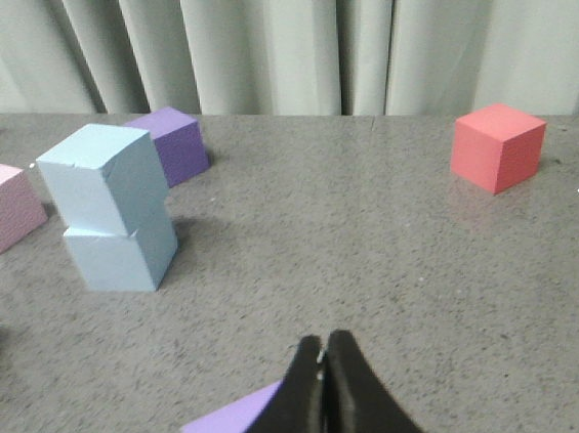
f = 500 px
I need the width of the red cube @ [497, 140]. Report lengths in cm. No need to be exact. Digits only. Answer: 8
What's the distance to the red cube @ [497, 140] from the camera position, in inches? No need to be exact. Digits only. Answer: 19
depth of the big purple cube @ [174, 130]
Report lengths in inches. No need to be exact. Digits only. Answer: 21
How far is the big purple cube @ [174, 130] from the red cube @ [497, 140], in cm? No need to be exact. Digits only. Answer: 32
